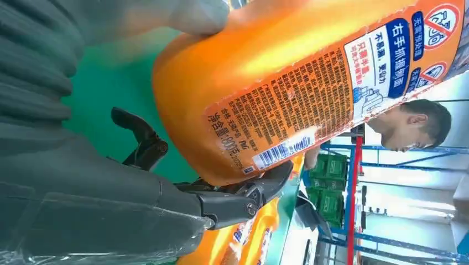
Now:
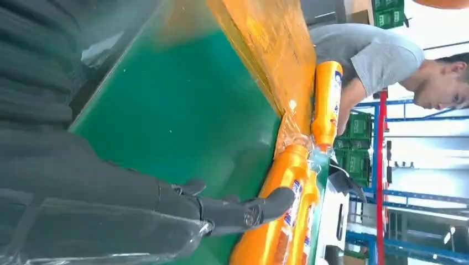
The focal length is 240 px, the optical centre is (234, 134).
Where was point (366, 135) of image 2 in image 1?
[341, 176]
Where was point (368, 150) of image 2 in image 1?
[342, 192]
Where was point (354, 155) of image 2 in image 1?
[328, 195]
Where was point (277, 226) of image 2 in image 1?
[225, 241]
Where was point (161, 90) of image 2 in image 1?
[118, 81]
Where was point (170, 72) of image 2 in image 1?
[131, 67]
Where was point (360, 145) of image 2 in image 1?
[336, 186]
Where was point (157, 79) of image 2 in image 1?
[116, 70]
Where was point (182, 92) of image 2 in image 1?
[141, 89]
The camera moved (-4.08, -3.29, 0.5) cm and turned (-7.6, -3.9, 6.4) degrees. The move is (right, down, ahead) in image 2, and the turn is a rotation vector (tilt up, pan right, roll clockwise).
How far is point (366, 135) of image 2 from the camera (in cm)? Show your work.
Match in image 1: (341, 176)
Lens distortion: small
Without the rotation = (341, 176) rotated by (7.6, 3.9, -6.4) degrees = (362, 131)
Shift in x = 362 − 366 = -4 px, too small to triangulate
Depth by eye ≈ 269.5 cm
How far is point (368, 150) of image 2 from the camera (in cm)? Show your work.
Match in image 1: (342, 192)
Lens distortion: small
Without the rotation = (342, 192) rotated by (7.6, 3.9, -6.4) degrees = (364, 147)
Shift in x = 364 − 368 = -4 px, too small to triangulate
Depth by eye ≈ 262.3 cm
